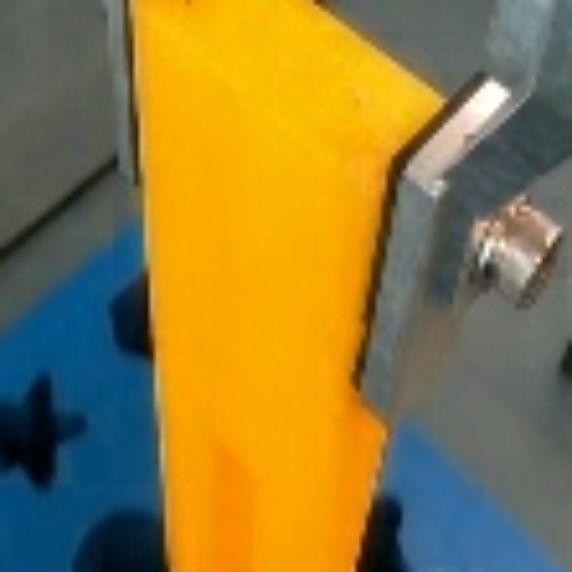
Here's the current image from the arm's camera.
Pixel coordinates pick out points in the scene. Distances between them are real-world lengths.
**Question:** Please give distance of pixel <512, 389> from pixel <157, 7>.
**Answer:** 12.5 inches

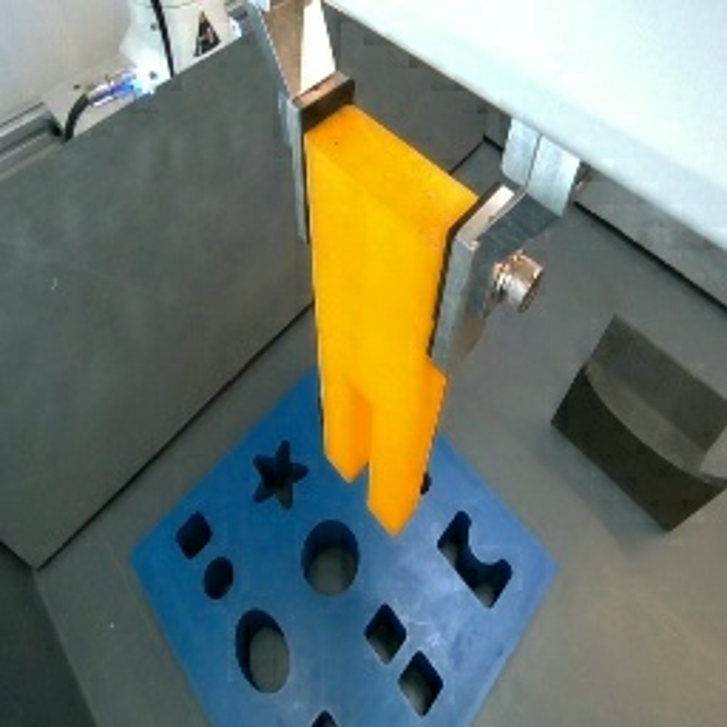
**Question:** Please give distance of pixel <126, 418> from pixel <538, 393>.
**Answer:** 15.5 inches

